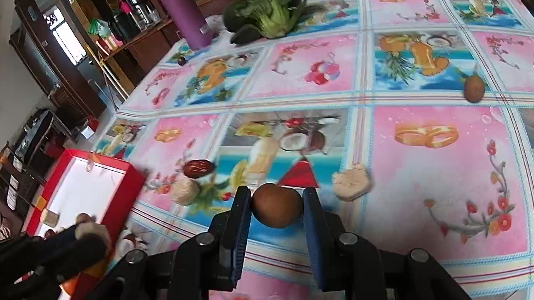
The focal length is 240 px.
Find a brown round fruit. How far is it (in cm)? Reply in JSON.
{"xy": [275, 206], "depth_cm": 11.2}
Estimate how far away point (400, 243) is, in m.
0.12
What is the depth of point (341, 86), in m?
0.23
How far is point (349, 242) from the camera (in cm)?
7.5
